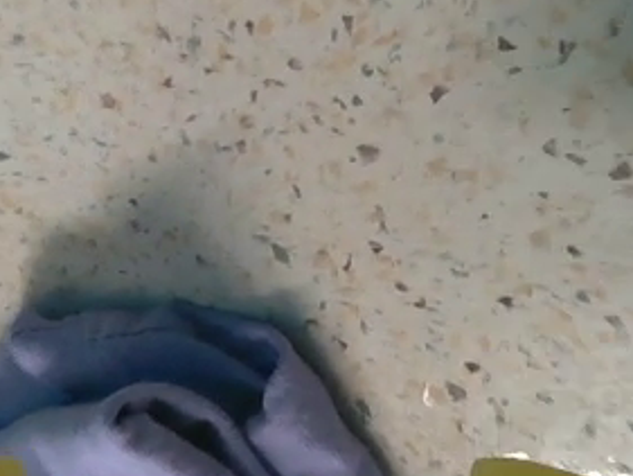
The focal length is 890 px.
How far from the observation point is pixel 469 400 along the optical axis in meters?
0.146

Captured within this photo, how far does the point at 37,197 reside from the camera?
18.3 cm

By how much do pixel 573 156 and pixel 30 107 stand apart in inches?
4.17

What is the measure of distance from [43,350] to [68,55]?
0.201ft

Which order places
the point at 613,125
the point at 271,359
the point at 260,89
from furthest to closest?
the point at 271,359 > the point at 260,89 > the point at 613,125

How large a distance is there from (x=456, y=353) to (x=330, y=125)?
0.134 ft

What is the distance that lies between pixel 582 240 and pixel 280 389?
0.058 meters

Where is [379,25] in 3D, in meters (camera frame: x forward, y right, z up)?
(0.123, 0.009, 0.030)

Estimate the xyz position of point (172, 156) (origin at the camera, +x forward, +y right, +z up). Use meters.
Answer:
(0.156, -0.026, 0.015)

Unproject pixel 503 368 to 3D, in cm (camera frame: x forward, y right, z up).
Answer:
(13.9, 2.8, -2.0)

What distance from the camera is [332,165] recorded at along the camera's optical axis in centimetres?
13.8

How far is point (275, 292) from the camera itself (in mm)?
158

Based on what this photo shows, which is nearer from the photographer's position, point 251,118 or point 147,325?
point 251,118

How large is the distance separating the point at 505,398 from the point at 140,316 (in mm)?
74

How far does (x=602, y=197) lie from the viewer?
0.118 metres

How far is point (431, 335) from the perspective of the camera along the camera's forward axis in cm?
14.4

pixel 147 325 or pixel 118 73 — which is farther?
pixel 147 325

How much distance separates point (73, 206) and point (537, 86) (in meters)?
0.101

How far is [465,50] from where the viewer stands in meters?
0.118

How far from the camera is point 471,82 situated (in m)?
0.119

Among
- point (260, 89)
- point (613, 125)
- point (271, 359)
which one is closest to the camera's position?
point (613, 125)

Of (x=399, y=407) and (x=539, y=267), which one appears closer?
(x=539, y=267)

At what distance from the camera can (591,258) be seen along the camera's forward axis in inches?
4.84
